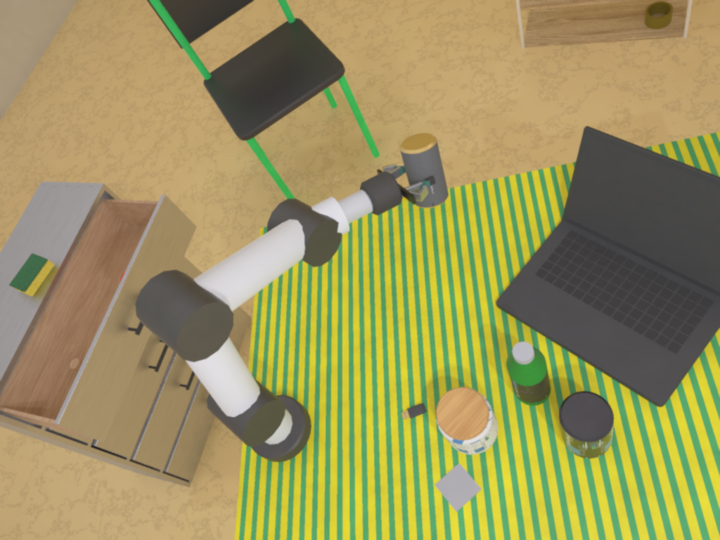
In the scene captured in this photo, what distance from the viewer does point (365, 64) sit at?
274.1 centimetres

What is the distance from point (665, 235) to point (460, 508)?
55.4 centimetres

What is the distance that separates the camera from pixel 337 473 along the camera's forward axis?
41.69 inches

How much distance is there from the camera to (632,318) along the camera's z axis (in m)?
1.016

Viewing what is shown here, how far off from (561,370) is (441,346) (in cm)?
21.1

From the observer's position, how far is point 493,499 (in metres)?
0.959

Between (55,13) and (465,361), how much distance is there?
3810mm

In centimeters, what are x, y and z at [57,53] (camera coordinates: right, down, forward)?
(-181.4, -130.0, 366.8)

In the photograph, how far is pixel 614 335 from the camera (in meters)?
1.012

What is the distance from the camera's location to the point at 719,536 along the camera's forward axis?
845 millimetres

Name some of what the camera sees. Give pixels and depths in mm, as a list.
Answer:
- bottle [529,374]: 905 mm
- USB stick [414,411]: 1059 mm

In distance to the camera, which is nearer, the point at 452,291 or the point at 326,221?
the point at 326,221

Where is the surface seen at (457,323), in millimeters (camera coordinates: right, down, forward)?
(179, 99, 1124)

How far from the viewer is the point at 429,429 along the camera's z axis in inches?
41.17

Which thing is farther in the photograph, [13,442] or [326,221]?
[13,442]

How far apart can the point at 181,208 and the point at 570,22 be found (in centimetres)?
179.2

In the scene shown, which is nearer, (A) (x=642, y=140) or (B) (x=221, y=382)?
(B) (x=221, y=382)

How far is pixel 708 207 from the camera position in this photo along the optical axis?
0.927m
